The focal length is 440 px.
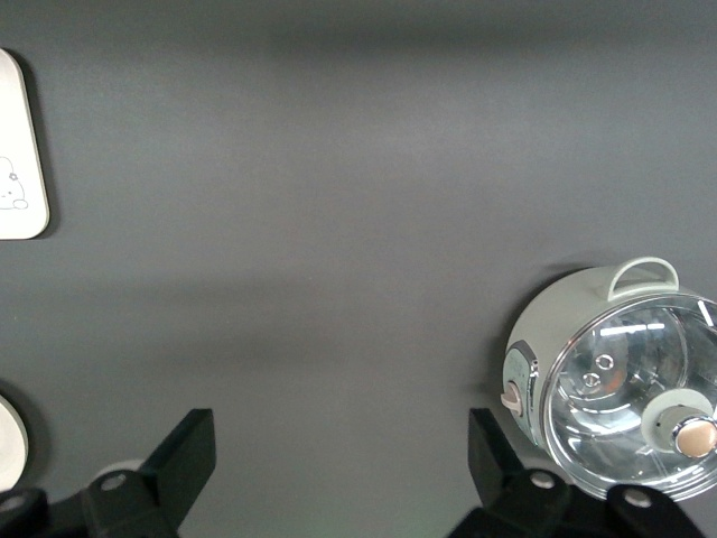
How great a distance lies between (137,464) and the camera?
0.615 meters

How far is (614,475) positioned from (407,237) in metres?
0.361

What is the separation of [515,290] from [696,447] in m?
0.238

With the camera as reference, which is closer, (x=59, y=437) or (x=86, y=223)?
(x=86, y=223)

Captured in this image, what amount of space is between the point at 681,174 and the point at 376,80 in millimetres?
386

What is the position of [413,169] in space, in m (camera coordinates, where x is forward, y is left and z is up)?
(0.520, -0.063, 0.121)

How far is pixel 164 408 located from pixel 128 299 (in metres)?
0.160

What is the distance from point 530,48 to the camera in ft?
1.606

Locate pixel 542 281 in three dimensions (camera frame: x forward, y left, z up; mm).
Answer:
(552, -232, -14)

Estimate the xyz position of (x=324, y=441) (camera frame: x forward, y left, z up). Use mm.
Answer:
(606, 52, -239)

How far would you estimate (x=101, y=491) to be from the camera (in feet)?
0.338

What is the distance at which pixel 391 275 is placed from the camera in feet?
1.806

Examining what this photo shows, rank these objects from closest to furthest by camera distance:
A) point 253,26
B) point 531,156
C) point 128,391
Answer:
1. point 253,26
2. point 531,156
3. point 128,391

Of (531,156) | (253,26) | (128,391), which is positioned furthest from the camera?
(128,391)

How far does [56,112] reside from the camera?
1.661 ft

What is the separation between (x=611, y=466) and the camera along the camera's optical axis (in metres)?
0.495

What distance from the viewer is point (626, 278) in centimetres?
47.0

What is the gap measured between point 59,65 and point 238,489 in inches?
23.33

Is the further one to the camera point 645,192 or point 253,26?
point 645,192

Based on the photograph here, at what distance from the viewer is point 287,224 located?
536 mm

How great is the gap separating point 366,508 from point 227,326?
0.336m

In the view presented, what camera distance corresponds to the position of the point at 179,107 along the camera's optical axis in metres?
0.505

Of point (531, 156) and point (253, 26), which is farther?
point (531, 156)
